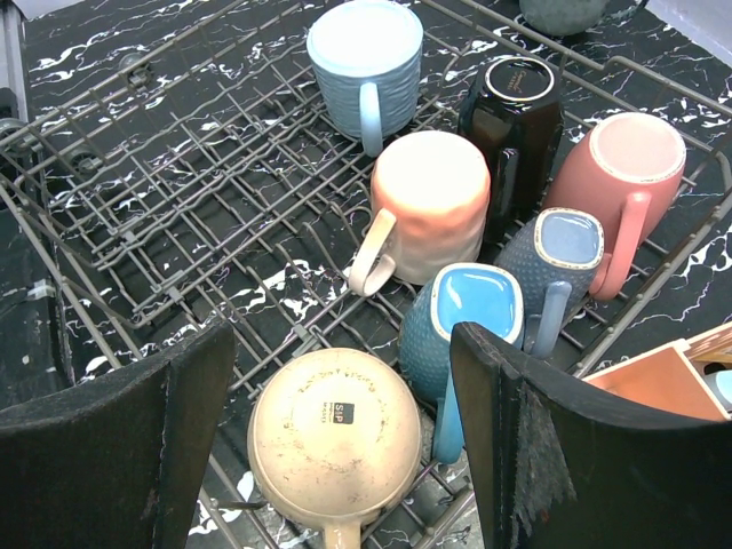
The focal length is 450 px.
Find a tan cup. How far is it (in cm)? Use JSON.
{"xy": [430, 180], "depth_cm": 30.1}
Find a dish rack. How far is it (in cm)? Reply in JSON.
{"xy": [191, 193], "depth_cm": 44.9}
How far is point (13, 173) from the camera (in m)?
0.48
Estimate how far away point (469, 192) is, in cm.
29.6
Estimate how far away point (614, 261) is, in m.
0.30
